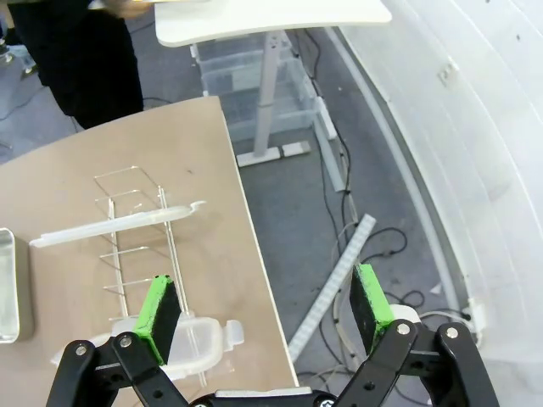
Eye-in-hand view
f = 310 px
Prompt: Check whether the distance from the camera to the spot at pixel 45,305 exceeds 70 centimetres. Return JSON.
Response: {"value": false}

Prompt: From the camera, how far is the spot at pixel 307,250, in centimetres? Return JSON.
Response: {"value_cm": 135.5}

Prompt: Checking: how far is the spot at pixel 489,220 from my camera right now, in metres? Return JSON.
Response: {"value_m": 1.058}

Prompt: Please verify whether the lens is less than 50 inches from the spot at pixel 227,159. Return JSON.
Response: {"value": true}

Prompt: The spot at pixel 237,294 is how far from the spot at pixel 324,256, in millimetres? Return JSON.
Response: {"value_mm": 975}

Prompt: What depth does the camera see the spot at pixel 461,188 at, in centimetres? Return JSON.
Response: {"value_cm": 119.3}

